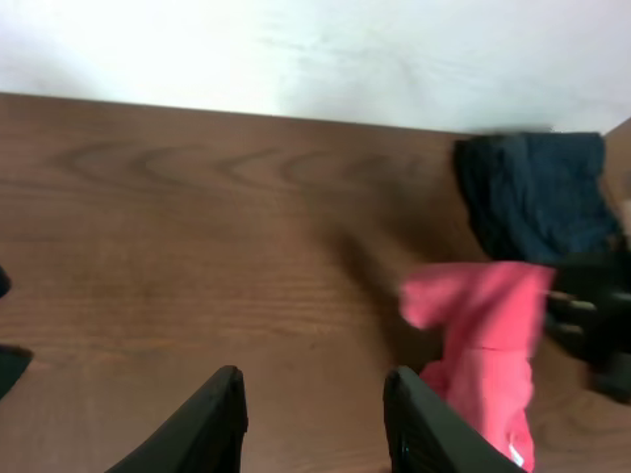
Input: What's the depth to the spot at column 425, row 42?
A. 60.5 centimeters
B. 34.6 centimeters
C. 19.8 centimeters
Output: A
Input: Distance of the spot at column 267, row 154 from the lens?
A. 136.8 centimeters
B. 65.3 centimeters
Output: B
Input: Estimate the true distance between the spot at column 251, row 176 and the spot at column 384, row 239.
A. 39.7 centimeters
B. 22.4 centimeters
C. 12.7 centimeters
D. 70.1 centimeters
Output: B
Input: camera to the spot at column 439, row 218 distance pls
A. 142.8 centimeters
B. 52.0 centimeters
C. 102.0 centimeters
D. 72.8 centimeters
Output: D
